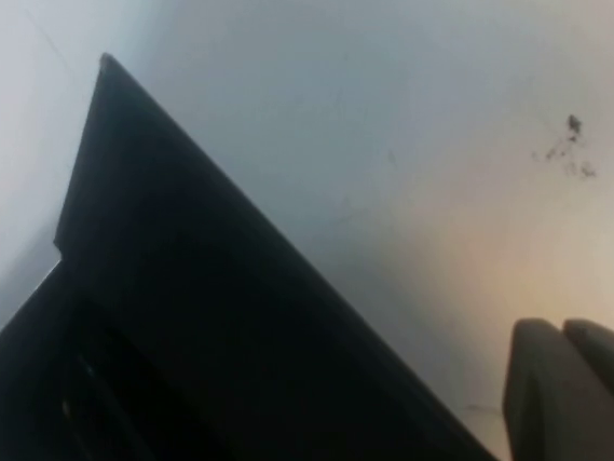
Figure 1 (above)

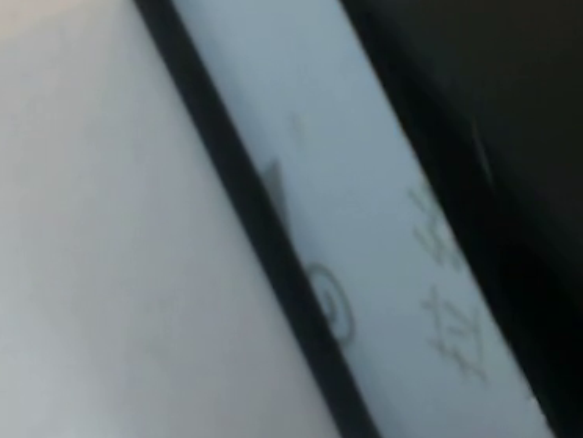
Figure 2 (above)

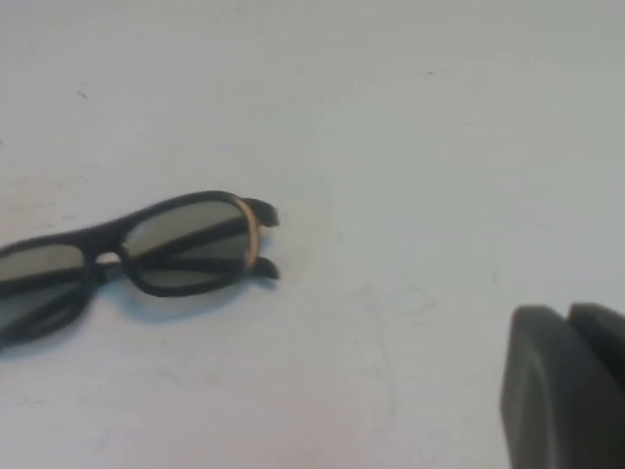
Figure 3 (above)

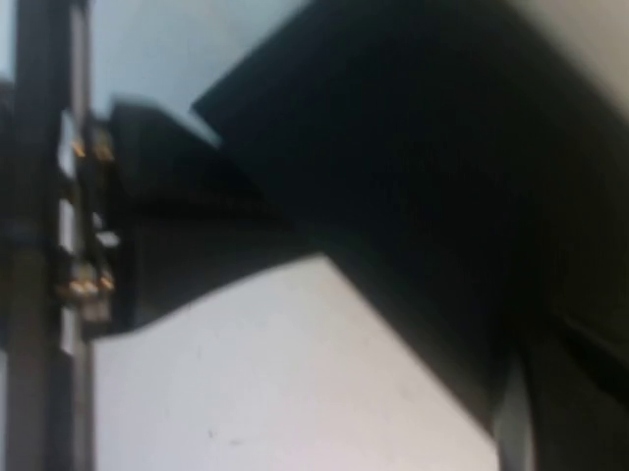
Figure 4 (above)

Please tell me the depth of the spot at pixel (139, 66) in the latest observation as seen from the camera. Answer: 22.3 centimetres.
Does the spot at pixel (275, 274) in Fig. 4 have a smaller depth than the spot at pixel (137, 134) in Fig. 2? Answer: No.
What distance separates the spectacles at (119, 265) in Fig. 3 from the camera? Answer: 35.0 centimetres.
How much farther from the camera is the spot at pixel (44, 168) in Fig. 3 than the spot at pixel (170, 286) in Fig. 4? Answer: 27.7 centimetres.
